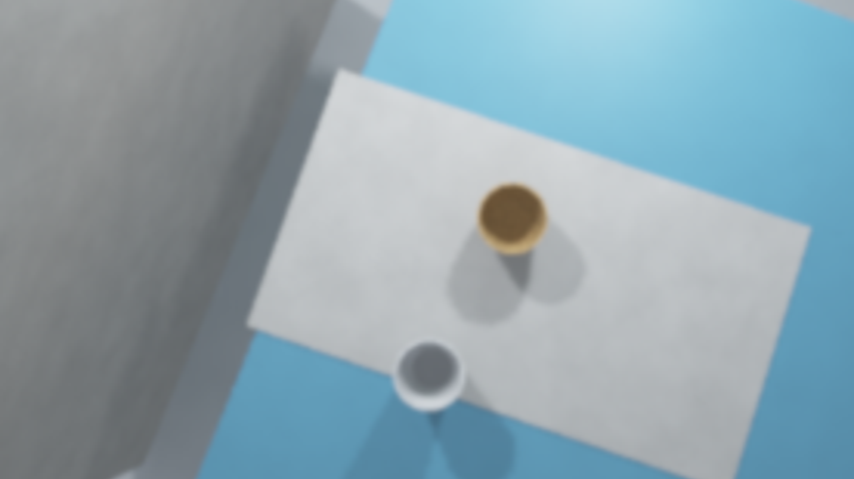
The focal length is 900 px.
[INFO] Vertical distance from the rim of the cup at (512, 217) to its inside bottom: 6.0 centimeters
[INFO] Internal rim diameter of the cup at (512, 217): 7.6 centimeters
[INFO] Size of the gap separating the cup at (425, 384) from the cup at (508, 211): 12.0 centimeters
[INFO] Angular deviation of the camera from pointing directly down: 4 degrees
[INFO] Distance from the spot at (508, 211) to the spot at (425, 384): 23.0 centimeters
